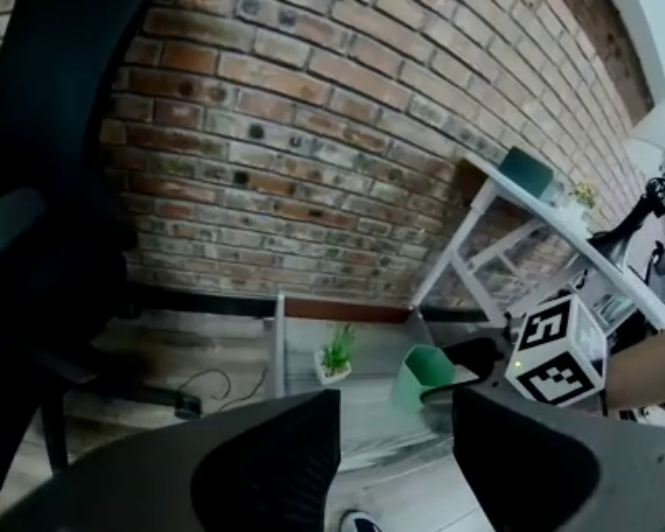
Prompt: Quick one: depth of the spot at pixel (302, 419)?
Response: 2.9 inches

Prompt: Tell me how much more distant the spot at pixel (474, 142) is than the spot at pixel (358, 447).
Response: 8.2 inches

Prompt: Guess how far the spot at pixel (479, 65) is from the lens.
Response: 17.2 inches

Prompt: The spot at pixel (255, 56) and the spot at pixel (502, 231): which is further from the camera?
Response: the spot at pixel (502, 231)

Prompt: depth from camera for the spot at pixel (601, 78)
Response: 15.6 inches

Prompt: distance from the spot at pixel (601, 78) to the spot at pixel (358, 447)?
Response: 49.7 inches

